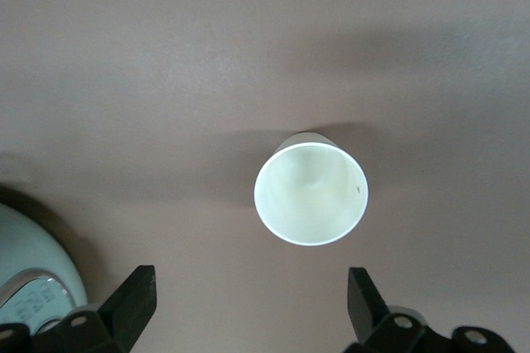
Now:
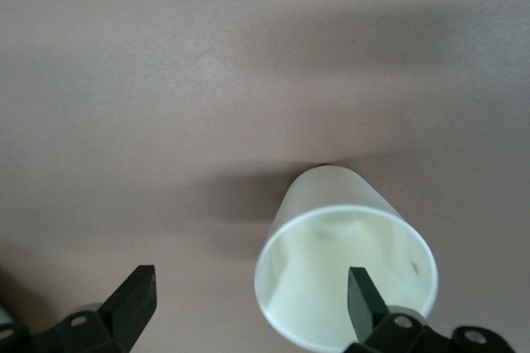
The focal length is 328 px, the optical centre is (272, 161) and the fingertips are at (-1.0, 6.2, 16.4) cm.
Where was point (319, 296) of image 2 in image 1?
[298, 218]
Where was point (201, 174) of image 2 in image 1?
[214, 142]
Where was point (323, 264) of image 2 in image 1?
[302, 201]
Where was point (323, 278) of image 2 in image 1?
[302, 208]
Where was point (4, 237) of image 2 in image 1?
[64, 192]
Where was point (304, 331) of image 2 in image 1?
[288, 234]
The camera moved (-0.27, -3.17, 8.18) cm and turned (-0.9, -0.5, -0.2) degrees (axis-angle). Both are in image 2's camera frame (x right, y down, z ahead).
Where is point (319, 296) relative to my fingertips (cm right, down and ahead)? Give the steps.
In image 1: (298, 218)
Lens distortion: small
Corrected for the turn = (298, 218) rotated by (0.9, 0.5, 0.2) degrees = (301, 213)
Shift in y = 213 - 296 = -83 px
Pixels from centre = 213 - 161 = 52 px
Depth = (focal length × move down - pixels from centre × move ahead) / shift = (328 × (-3.17) - 52 × 8.18) / (-83) = (-1039.76 - 425.36) / (-83) = -1465.12 / (-83) = 17.7 cm
Right of the camera = (x - centre x) × depth / focal length = (319 - 272) × 17.7 / 328 = 2.5 cm
Down from the camera = (y - centre y) × depth / focal length = (296 - 161) × 17.7 / 328 = 7.3 cm
Offset = (right, down, depth) - fingertips = (2.5, 7.3, 17.7) - (-1.0, 6.2, 16.4) = (3.5, 1.1, 1.3) cm
Between the fingers? maybe
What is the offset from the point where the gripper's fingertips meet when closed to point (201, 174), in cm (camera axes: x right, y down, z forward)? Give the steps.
In image 1: (214, 142)
Lens distortion: small
Corrected for the turn = (214, 142) rotated by (0.9, 0.5, 0.2) degrees = (217, 137)
Shift in y = 137 - 174 = -37 px
Pixels from centre = 137 - 161 = -24 px
Depth = (focal length × move down - pixels from centre × move ahead) / shift = (328 × (-3.17) - (-24) × 8.18) / (-37) = (-1039.76 - (-196.32)) / (-37) = -843.44 / (-37) = 22.8 cm
Right of the camera = (x - centre x) × depth / focal length = (201 - 272) × 22.8 / 328 = -4.9 cm
Down from the camera = (y - centre y) × depth / focal length = (174 - 161) × 22.8 / 328 = 0.9 cm
Offset = (right, down, depth) - fingertips = (-4.9, 0.9, 22.8) - (-1.0, 6.2, 16.4) = (-3.9, -5.3, 6.4) cm
Between the fingers? no
